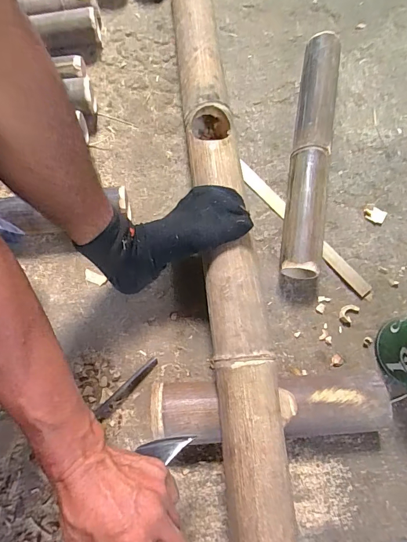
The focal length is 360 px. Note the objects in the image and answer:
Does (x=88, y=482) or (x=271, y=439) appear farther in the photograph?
(x=271, y=439)

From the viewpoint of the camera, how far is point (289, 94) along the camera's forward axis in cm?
66.4

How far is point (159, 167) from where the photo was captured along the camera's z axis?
63.2 centimetres

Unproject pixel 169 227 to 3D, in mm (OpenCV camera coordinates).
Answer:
(-46, -57, 470)

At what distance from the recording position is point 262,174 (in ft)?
2.029

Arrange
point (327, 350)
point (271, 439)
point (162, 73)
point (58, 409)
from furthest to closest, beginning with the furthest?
point (162, 73)
point (327, 350)
point (271, 439)
point (58, 409)

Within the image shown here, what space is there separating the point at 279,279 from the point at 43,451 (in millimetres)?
389

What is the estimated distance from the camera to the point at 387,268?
1.828 feet

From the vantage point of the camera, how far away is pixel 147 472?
330 mm

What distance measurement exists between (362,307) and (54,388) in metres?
0.442

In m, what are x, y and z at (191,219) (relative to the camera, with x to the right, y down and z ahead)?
(-0.016, -0.068, 0.466)

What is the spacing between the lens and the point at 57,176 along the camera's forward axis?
0.349m

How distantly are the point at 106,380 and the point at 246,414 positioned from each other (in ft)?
0.746

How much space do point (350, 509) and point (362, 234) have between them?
0.397 meters

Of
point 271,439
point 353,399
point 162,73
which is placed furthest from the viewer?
point 162,73

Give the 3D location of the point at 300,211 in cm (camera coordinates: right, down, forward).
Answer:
(14.4, -9.0, 53.2)

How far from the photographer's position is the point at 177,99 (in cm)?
66.9

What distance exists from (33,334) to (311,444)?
0.399 meters

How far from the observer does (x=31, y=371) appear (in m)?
0.294

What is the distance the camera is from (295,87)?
67.0cm

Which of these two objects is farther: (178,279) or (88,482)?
(178,279)

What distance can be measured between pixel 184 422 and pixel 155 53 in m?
0.678

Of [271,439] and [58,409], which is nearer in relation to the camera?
[58,409]
